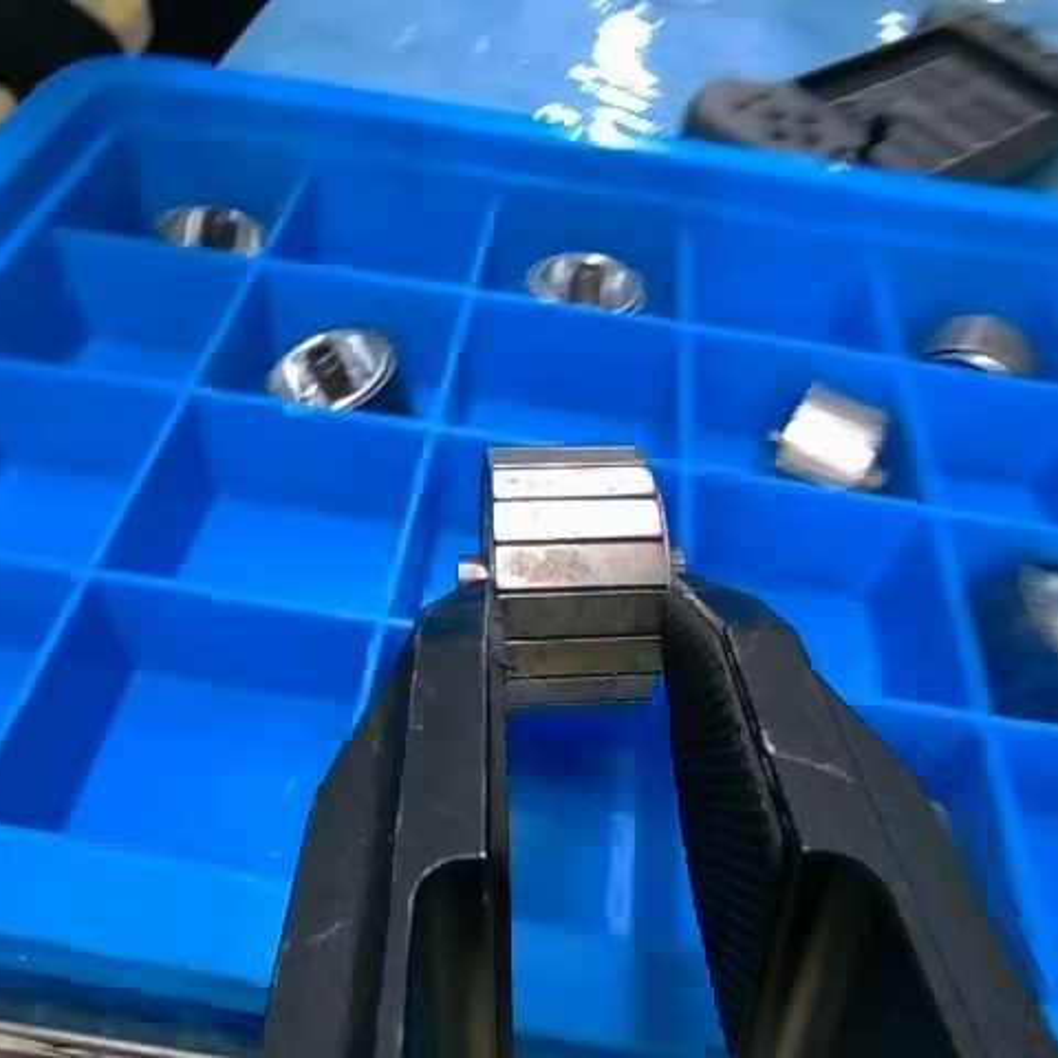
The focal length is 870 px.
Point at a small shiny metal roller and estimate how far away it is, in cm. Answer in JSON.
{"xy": [598, 281], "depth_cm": 21.5}
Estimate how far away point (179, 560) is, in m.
0.178
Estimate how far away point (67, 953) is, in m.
0.100
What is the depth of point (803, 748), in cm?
6.7
